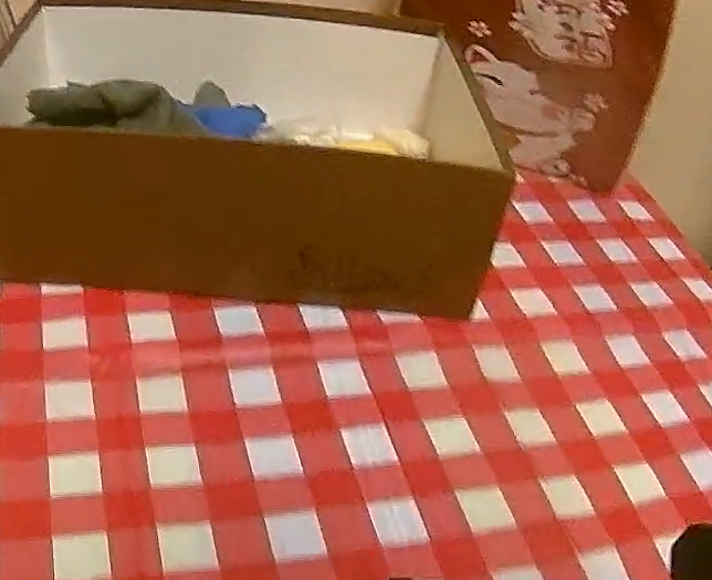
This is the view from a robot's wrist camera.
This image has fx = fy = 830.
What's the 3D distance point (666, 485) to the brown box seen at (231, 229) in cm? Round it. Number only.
31
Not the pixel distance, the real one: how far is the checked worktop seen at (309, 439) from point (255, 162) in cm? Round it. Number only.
16
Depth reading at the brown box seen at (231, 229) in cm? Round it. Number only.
51
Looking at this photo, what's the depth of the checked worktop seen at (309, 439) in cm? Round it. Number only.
46
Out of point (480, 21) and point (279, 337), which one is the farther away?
point (480, 21)
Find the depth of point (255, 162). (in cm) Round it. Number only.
48
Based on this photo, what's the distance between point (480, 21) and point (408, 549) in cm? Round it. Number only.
46
